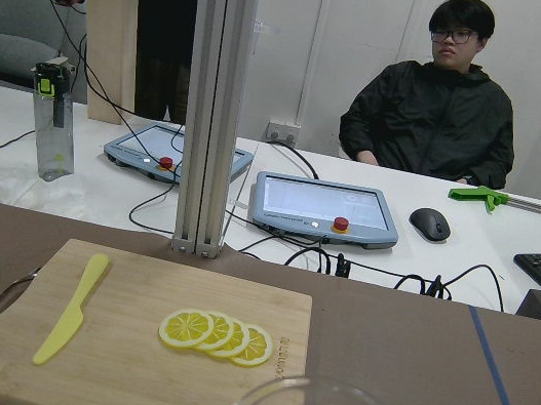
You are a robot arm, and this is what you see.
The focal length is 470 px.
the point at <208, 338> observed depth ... 20.0 inches
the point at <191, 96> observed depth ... 21.9 inches
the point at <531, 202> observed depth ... 50.9 inches
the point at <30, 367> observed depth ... 17.7 inches
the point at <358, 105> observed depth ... 70.1 inches
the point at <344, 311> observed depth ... 24.6 inches
